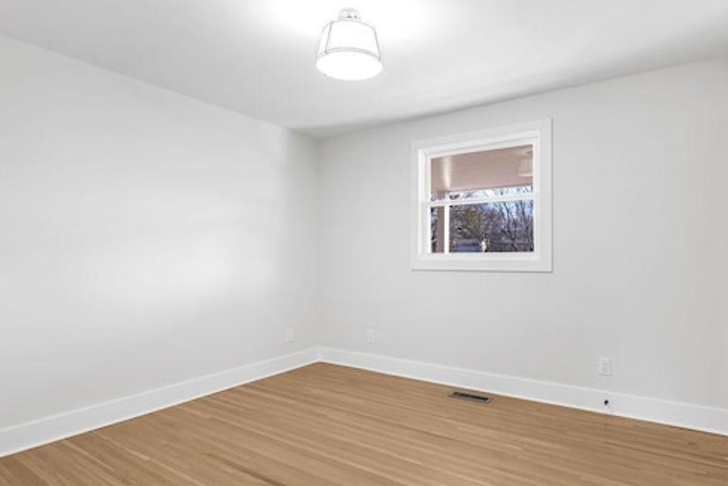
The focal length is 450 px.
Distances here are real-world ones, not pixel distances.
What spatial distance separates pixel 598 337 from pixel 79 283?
3848mm

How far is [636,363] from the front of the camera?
3.27 metres

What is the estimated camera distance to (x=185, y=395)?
3.79m

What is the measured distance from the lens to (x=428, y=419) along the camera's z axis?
3293mm

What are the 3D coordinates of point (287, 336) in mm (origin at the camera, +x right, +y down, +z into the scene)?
(-813, 997, 4794)

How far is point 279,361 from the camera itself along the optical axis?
15.2 ft

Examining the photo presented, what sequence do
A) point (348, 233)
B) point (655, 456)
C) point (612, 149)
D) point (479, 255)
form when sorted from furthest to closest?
1. point (348, 233)
2. point (479, 255)
3. point (612, 149)
4. point (655, 456)

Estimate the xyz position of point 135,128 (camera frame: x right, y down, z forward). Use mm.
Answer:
(-1766, -879, 3564)

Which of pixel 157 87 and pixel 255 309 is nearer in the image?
pixel 157 87

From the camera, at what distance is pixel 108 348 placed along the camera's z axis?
334 centimetres

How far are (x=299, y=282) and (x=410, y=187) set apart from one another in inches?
64.0

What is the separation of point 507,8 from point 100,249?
3.13 metres

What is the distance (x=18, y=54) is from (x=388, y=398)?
3.57m

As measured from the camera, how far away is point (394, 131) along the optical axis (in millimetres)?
4664

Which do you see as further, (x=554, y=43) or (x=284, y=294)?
(x=284, y=294)

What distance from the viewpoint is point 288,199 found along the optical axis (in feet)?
16.0

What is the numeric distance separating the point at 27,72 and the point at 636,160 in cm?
422

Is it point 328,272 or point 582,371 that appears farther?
point 328,272

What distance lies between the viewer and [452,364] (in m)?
4.17

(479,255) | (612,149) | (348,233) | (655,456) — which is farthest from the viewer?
(348,233)

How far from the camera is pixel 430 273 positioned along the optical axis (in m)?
4.36

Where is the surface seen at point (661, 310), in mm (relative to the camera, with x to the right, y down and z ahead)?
(2168, 496, 3195)

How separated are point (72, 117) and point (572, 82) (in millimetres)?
3673
